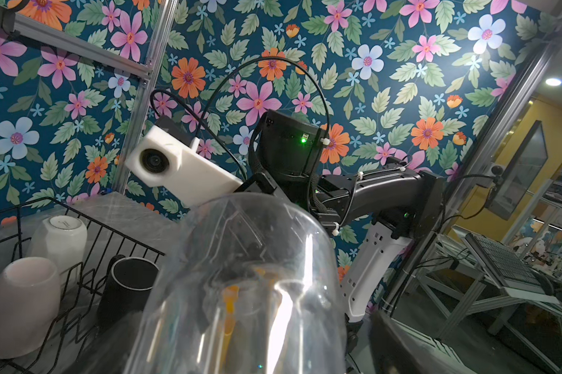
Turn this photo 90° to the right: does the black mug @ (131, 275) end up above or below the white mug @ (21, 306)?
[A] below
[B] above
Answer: A
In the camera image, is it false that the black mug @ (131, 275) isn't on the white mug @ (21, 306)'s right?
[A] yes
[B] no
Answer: A
